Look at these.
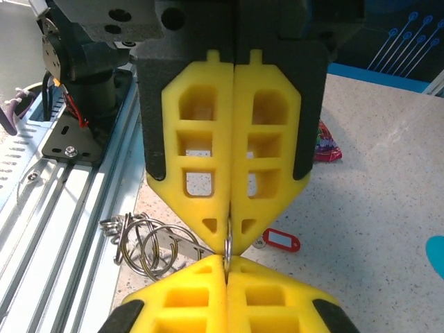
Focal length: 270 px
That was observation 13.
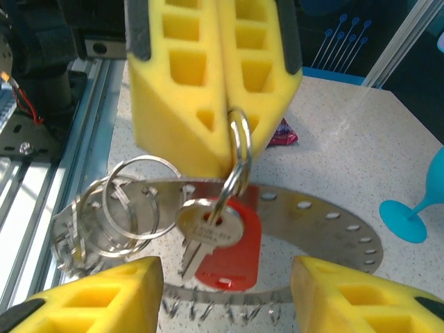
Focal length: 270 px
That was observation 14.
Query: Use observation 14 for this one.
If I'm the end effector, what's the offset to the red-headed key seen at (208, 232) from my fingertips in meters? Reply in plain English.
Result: 0.006 m to the left, 0.021 m up and 0.005 m back from the fingertips.
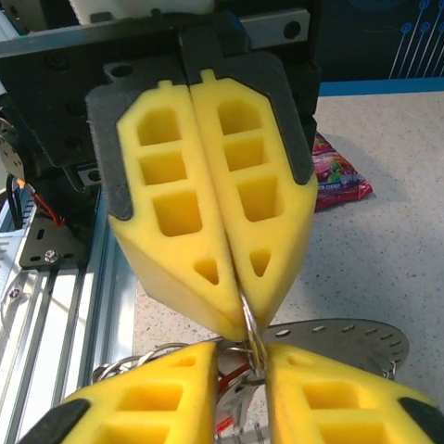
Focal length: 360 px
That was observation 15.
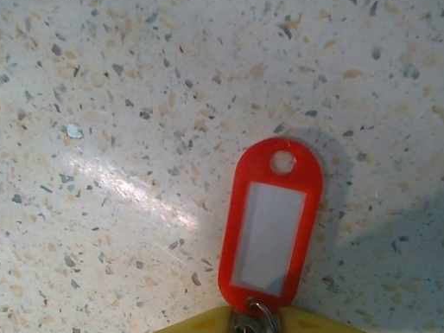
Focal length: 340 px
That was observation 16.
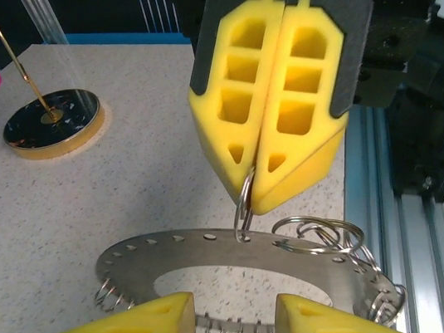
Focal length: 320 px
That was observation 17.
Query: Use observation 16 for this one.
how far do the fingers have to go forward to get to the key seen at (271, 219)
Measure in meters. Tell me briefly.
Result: Approximately 0.009 m.
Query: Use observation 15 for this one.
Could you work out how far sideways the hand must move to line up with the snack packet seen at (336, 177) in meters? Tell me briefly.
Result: Probably 0.124 m to the right.
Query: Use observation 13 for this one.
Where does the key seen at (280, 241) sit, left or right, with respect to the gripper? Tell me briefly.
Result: Right, judging by the image.
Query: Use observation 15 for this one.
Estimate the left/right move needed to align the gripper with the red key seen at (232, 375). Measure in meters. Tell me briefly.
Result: About 0.002 m to the left.
